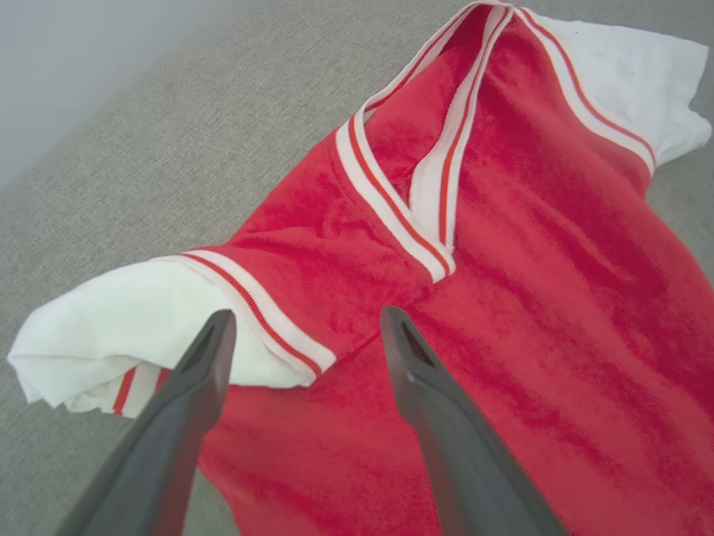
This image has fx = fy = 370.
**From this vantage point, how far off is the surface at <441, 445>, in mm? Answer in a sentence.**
From the lens, the surface at <441, 445> is about 72 millimetres away.

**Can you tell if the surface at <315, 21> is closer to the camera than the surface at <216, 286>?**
no

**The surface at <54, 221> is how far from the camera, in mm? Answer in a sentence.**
The photo places the surface at <54, 221> at a depth of 211 millimetres.

